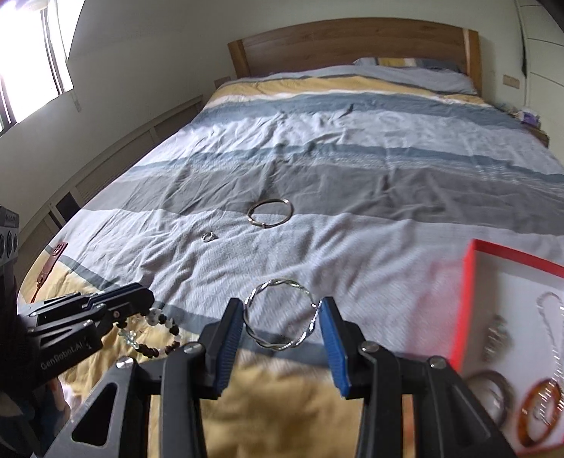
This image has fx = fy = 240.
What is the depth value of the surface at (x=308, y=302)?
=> 230 millimeters
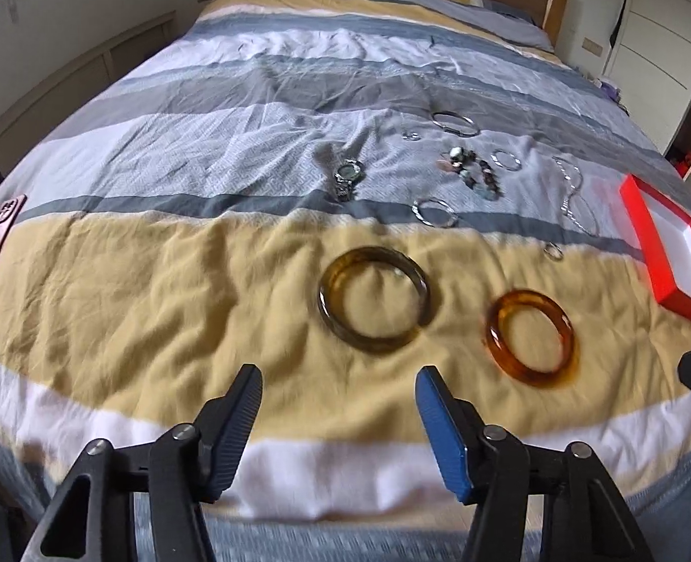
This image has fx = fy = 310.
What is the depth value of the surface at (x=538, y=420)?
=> 159 millimeters
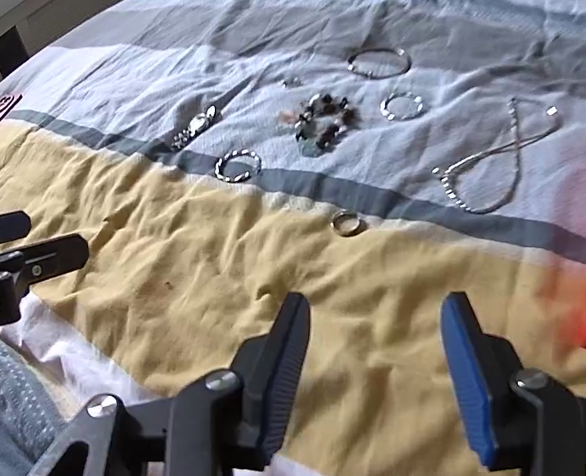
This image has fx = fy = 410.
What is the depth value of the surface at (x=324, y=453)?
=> 197 millimeters
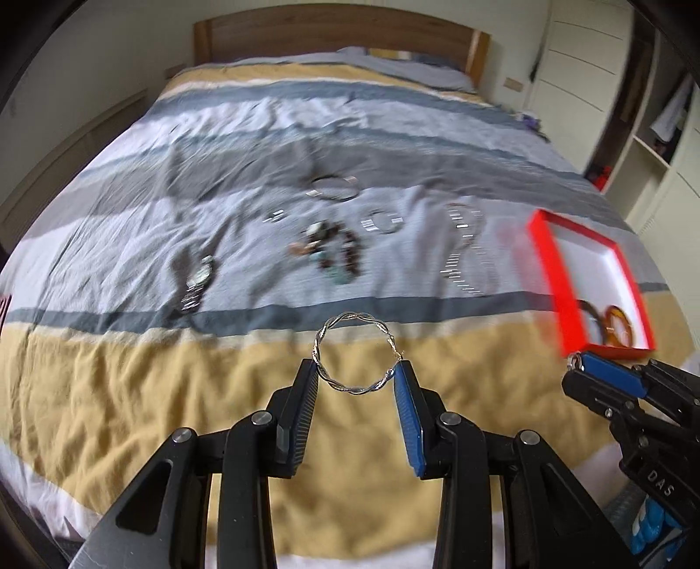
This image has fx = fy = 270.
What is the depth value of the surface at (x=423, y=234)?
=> 291 millimeters
